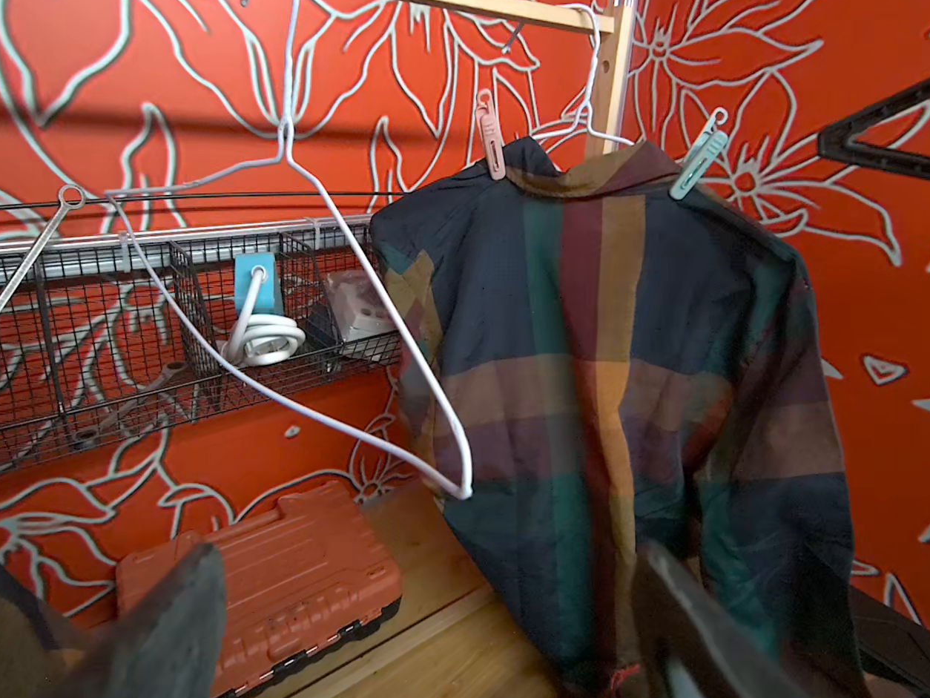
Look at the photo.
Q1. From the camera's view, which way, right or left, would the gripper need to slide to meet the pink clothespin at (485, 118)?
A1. right

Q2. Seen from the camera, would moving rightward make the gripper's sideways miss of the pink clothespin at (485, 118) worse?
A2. no

